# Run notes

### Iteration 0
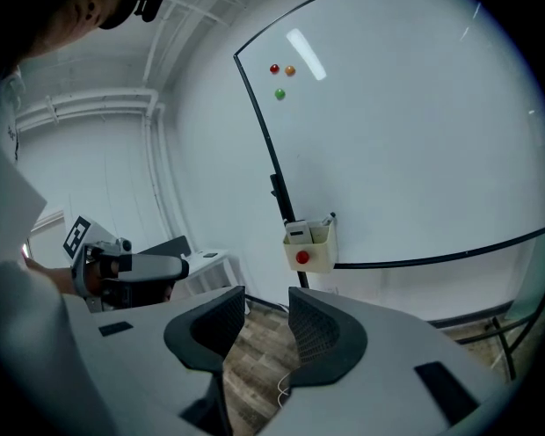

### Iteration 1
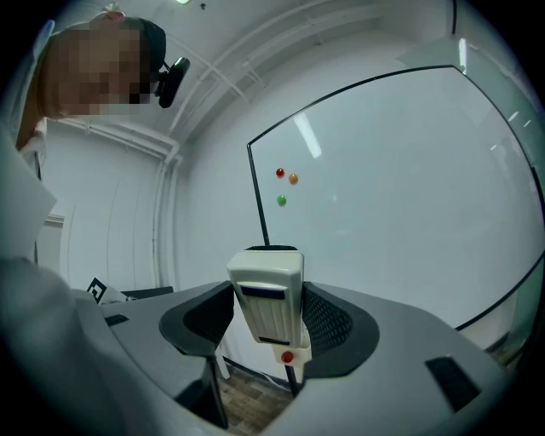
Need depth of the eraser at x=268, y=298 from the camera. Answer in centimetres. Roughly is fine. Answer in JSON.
{"result_cm": 8}
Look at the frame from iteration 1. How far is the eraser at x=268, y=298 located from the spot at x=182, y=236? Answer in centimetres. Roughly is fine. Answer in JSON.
{"result_cm": 187}
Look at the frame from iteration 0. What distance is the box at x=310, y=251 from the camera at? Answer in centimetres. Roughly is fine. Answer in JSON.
{"result_cm": 29}
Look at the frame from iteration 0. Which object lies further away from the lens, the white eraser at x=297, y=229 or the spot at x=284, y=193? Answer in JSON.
{"result": "spot at x=284, y=193"}
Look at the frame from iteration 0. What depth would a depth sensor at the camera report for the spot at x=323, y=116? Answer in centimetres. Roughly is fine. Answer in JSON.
{"result_cm": 27}
